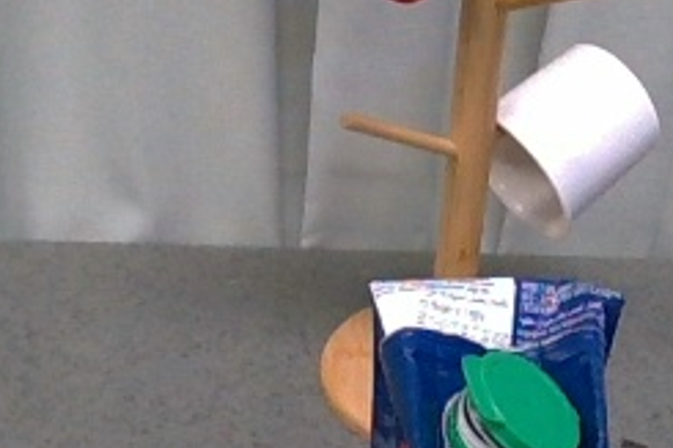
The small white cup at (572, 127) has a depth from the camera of 50.3 centimetres.
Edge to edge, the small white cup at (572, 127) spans 8.6 centimetres.
